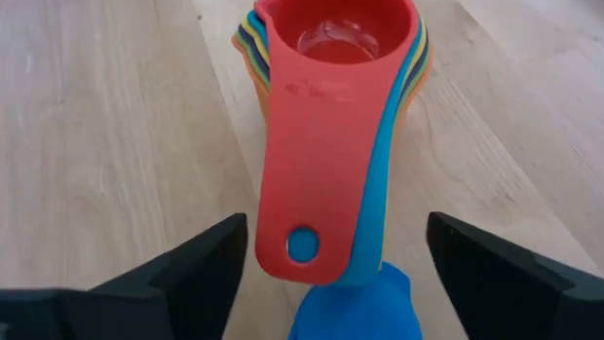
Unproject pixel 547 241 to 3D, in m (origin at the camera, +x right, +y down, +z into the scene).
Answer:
(0.121, 0.035, 0.153)

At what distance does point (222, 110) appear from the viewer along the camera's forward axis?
19.0cm

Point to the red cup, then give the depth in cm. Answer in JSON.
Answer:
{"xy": [338, 34], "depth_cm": 14.8}

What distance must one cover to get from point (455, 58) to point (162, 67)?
0.194m

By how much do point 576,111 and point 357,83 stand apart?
169 millimetres

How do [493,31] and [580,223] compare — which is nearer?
[580,223]

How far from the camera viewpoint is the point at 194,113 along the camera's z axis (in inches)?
7.42

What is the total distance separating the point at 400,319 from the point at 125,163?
0.517 ft

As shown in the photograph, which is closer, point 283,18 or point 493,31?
point 283,18

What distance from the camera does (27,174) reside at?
17.0 cm

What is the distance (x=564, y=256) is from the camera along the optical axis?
0.149m

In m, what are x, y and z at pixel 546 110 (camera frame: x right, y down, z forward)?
(0.149, -0.036, 0.189)

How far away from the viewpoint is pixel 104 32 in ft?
0.726

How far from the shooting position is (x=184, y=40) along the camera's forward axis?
217 millimetres

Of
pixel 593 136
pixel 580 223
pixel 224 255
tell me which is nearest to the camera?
pixel 224 255

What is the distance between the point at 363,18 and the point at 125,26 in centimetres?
17.6

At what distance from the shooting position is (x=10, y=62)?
207 mm

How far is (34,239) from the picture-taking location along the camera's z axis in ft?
0.504
